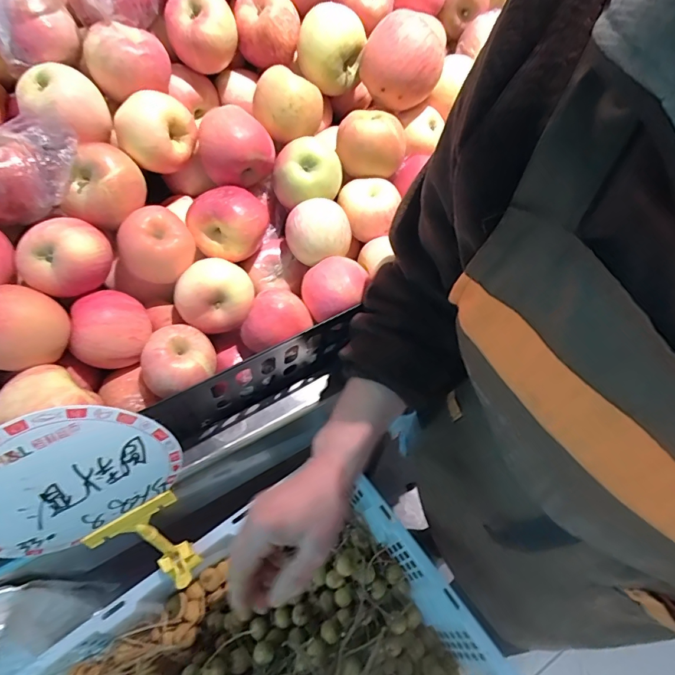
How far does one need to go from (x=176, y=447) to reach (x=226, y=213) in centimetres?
22.6

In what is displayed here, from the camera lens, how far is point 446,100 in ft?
1.781

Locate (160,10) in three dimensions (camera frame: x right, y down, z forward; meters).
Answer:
(-0.196, -0.362, 0.484)

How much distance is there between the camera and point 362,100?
586 millimetres

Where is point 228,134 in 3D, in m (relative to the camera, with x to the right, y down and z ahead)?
(-0.109, -0.202, 0.436)

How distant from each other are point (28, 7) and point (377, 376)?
468 millimetres

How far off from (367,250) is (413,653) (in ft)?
1.747

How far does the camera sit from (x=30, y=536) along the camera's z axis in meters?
0.372

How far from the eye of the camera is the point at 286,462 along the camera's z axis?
0.590 meters

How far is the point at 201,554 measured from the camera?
54.0cm

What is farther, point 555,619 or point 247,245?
point 555,619

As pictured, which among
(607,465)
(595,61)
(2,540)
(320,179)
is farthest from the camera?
(320,179)

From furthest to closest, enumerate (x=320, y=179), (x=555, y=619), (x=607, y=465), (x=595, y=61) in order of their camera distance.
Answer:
(x=555, y=619) → (x=320, y=179) → (x=607, y=465) → (x=595, y=61)

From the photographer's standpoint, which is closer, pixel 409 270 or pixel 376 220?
pixel 409 270

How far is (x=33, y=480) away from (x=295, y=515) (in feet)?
0.676

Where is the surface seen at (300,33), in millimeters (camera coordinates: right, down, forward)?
(-42, -343, 495)

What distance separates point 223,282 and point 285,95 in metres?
0.219

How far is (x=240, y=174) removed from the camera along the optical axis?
46.2 cm

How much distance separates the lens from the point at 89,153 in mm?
403

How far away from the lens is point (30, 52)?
0.404 meters

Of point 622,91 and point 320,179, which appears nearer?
point 622,91

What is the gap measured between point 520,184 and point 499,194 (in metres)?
0.011

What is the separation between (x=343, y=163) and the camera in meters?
0.488
